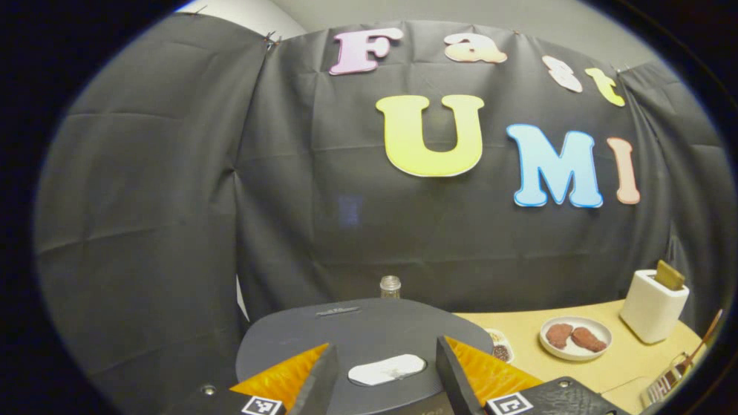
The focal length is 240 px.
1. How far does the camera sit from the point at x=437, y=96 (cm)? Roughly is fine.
72
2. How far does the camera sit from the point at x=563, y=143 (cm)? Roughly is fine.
61
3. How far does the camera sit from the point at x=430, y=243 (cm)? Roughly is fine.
70
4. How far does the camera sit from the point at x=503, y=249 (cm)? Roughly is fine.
65
